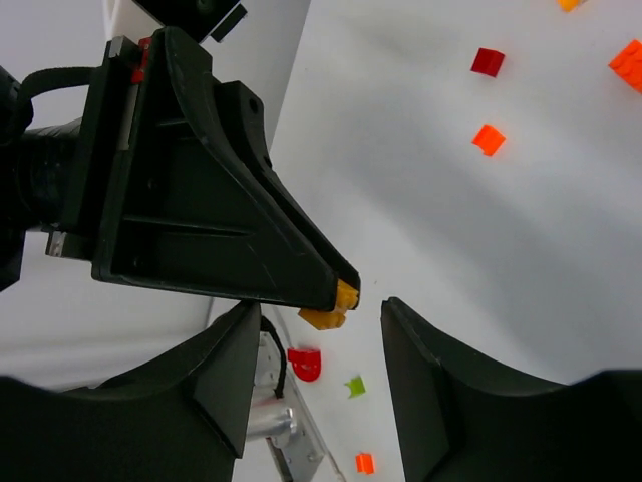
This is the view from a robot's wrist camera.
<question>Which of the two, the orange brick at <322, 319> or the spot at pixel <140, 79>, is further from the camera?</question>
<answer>the spot at pixel <140, 79></answer>
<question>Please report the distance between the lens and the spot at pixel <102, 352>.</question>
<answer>80.2cm</answer>
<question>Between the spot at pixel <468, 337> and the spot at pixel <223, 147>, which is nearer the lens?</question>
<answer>the spot at pixel <223, 147></answer>
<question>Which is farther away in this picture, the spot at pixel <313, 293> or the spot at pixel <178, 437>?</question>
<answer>the spot at pixel <313, 293></answer>
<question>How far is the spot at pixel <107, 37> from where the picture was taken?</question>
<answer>15.8cm</answer>
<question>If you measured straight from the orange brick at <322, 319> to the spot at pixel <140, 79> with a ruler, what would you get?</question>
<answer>11.7cm</answer>
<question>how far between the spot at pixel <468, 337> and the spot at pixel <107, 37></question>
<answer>28.2cm</answer>
